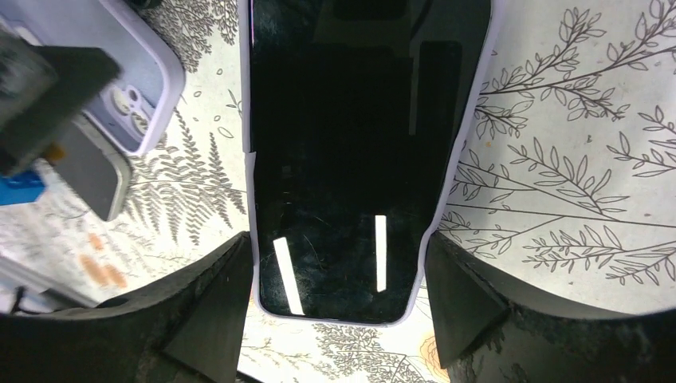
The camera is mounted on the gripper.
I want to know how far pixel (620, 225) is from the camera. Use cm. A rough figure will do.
12 cm.
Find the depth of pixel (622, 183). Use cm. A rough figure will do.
11 cm.
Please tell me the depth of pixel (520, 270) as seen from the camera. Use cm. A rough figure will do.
14 cm.
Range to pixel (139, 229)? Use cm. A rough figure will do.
27 cm.
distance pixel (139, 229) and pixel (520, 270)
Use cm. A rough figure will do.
26 cm.
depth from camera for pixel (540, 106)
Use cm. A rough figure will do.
11 cm.
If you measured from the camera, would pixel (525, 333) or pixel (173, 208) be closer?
Pixel (525, 333).
